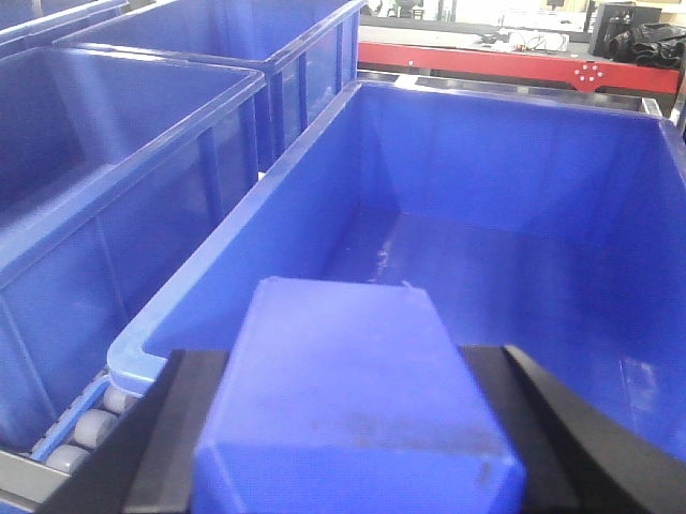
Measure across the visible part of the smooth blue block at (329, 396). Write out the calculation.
Real span ~ 3.8 cm
Endpoints: (215, 396), (482, 396)
Span in the image = 482 - 215 = 267 px
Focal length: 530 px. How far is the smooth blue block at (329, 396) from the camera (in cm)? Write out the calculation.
Distance from the camera = focal length * real span / span in the image = 530 * 3.8 / 267 = 7.5 cm
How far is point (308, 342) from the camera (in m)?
0.088
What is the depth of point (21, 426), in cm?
41.4
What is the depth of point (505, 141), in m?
0.614
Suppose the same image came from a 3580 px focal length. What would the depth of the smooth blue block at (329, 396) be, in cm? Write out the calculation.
Distance from the camera = focal length * real span / span in the image = 3580 * 3.8 / 267 = 51.0 cm
